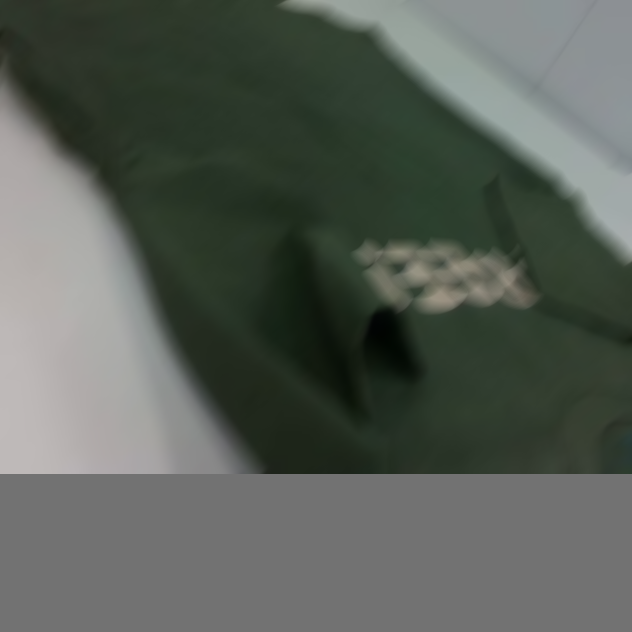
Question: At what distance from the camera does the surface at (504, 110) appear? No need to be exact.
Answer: 0.85 m

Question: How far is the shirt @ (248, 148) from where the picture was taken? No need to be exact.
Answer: 0.40 m

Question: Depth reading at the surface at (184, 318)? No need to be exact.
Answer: 0.25 m

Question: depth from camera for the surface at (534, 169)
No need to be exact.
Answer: 0.63 m

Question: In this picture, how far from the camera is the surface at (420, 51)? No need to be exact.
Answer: 0.91 m

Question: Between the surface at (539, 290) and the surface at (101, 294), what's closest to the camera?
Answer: the surface at (101, 294)

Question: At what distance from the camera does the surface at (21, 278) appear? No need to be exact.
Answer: 0.24 m

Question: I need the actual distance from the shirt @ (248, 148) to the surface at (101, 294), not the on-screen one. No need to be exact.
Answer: 0.18 m

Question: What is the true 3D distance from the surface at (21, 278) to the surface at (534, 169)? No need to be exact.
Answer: 0.53 m

